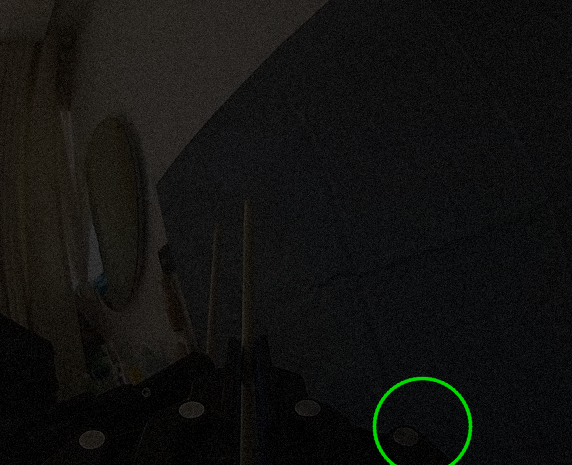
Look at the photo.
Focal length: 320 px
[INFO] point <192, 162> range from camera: 52.3 cm
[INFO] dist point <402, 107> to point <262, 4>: 27.2 cm
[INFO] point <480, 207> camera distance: 23.6 cm
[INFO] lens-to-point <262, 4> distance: 38.1 cm
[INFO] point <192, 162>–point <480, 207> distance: 44.2 cm
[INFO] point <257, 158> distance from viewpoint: 41.5 cm
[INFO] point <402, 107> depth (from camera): 27.7 cm
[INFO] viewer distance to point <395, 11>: 26.0 cm
